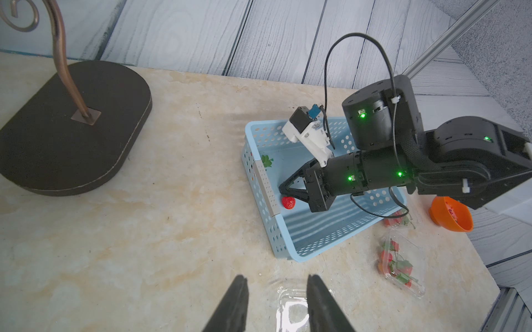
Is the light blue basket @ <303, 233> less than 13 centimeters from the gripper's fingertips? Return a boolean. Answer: False
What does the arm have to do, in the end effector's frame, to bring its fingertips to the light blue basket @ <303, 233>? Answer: 6.2 centimeters right, 15.9 centimeters down, 19.3 centimeters forward
